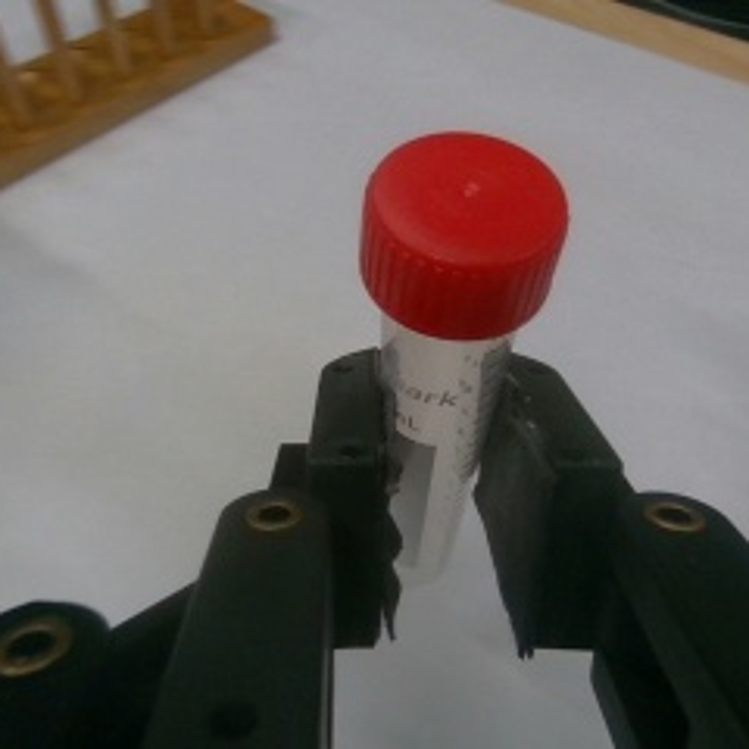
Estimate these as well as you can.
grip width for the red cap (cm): 2.0
